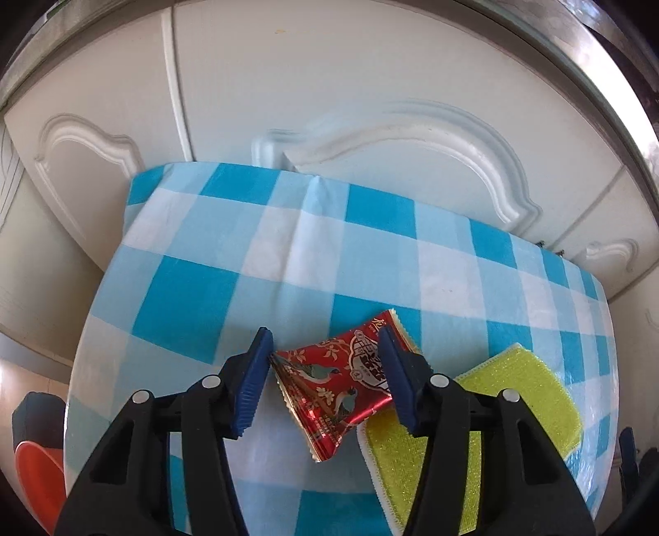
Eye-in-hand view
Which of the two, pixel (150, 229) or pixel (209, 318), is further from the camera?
Pixel (150, 229)

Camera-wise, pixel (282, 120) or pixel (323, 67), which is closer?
Pixel (323, 67)

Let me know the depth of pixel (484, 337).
5.7 in

